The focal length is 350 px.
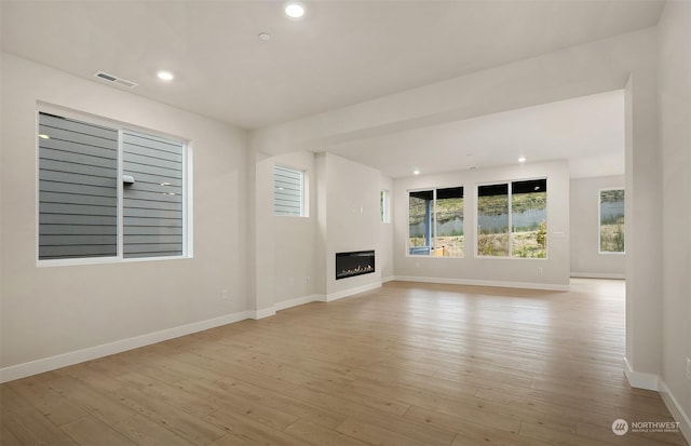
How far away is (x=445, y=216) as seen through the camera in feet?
30.9

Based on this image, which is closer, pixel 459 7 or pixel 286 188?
pixel 459 7

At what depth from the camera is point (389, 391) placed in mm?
2773

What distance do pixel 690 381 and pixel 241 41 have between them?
13.0 feet

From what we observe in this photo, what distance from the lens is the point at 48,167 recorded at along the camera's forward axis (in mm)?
3473

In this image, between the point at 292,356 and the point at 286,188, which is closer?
the point at 292,356

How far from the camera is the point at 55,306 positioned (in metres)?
3.36

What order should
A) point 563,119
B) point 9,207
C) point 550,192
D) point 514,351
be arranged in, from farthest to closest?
point 550,192 > point 563,119 > point 514,351 > point 9,207

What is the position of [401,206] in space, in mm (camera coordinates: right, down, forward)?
(1595, -464, 9930)

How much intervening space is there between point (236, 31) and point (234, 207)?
284 cm

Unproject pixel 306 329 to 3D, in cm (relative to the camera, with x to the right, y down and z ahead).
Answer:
(-53, 143, 464)

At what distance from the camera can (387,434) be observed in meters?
2.17

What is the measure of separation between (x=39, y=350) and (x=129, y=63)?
283 cm

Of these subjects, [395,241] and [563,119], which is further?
[395,241]

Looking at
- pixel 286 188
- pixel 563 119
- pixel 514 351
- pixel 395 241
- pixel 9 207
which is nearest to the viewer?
pixel 9 207

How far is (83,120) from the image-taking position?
3721 millimetres

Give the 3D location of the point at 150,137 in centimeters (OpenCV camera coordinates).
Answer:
(-245, -107, 436)

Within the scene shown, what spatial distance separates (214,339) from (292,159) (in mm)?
3413

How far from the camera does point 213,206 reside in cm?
489

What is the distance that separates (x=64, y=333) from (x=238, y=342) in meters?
1.68

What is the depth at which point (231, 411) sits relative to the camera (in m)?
2.48

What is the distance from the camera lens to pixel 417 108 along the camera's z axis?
3840 mm

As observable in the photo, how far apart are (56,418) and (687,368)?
417cm
